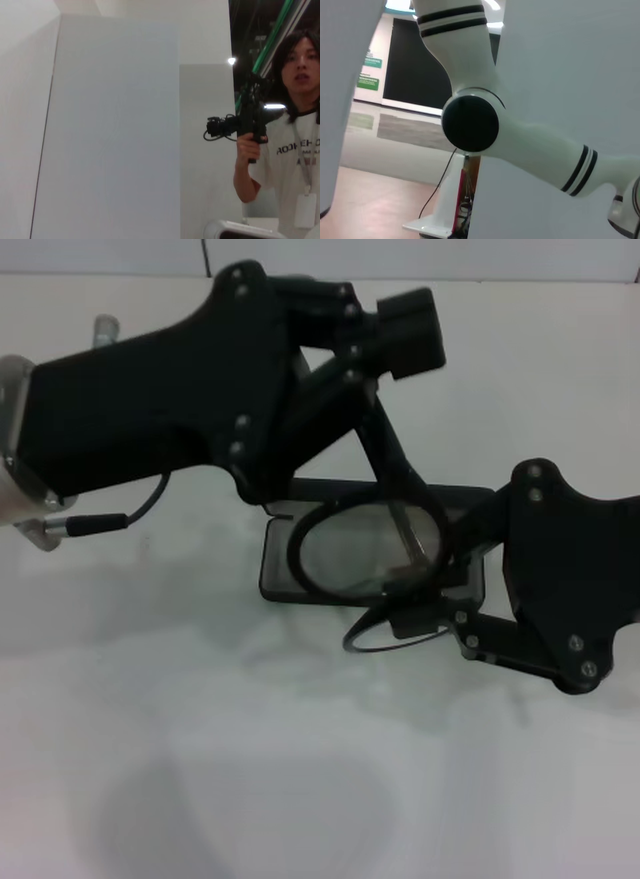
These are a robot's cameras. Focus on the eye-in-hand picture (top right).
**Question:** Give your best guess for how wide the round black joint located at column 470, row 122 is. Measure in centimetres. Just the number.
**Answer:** 5.2

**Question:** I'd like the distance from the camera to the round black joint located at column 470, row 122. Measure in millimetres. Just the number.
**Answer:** 383

